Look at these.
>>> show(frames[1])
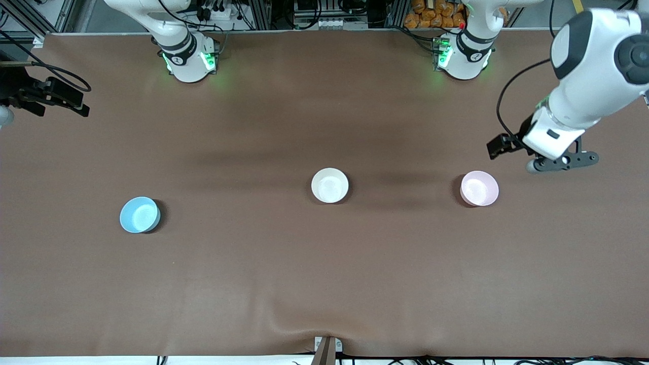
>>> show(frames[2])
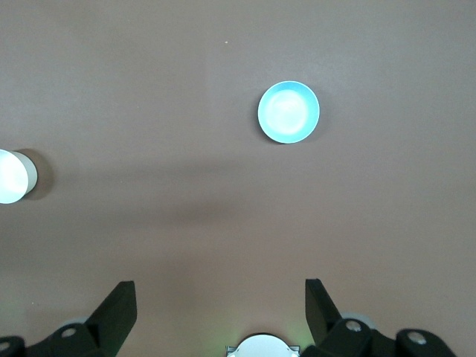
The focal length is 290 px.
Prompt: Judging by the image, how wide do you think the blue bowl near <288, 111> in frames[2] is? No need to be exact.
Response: around 12 centimetres

